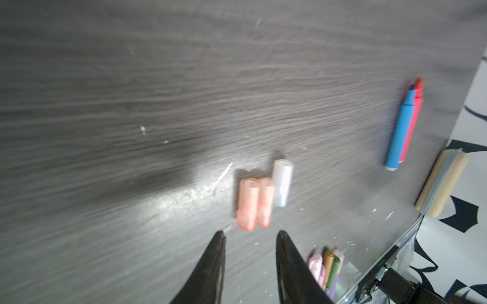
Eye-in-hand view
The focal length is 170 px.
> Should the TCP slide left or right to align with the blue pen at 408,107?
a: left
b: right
b
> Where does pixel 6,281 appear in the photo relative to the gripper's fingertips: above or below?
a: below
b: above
a
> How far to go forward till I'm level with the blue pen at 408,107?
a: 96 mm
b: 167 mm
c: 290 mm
b
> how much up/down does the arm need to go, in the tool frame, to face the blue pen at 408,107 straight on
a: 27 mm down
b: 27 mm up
b
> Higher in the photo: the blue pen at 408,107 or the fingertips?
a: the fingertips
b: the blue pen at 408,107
b
